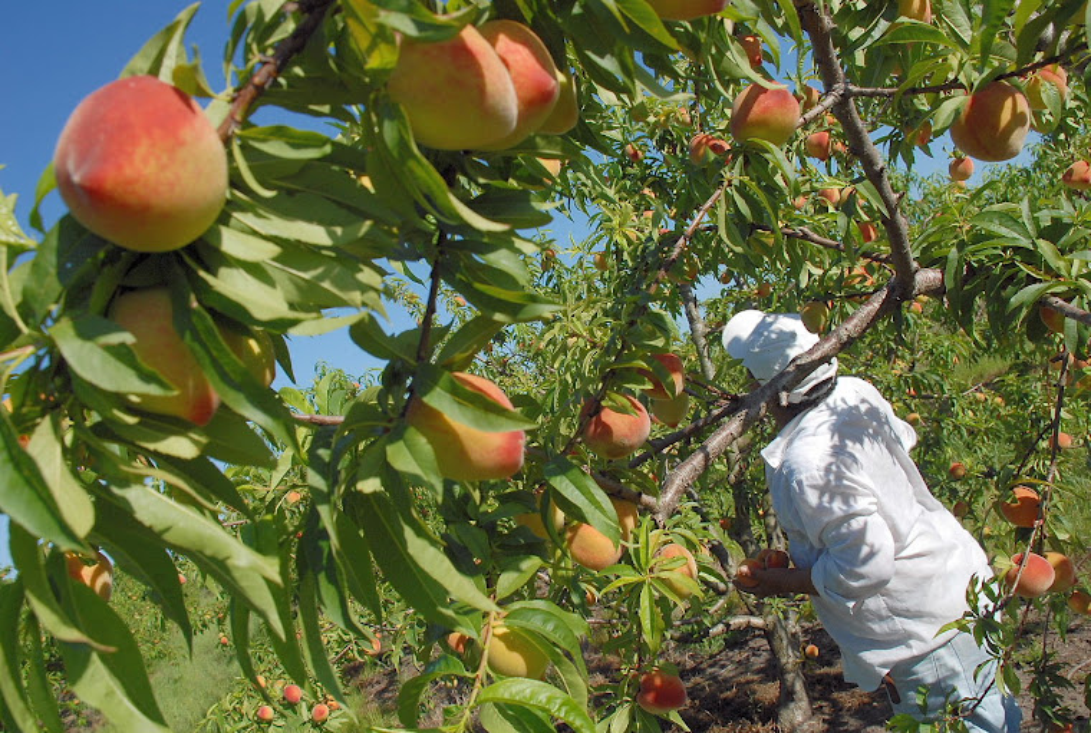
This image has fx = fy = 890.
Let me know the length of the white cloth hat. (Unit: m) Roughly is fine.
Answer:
0.3
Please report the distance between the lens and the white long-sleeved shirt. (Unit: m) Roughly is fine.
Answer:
1.9
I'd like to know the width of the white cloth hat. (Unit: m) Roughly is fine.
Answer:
0.2
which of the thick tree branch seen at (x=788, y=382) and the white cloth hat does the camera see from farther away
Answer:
white cloth hat
